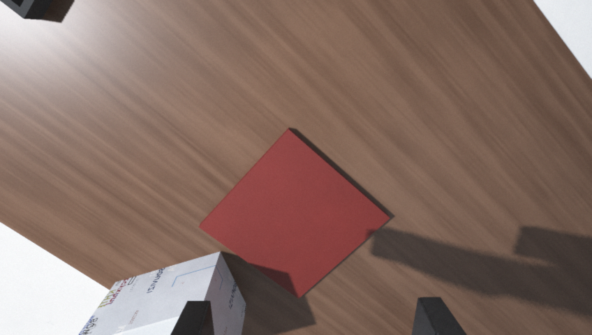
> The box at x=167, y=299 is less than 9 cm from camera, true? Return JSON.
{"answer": false}
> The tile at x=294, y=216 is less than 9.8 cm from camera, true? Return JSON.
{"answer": false}
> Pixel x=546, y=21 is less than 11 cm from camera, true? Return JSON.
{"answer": false}
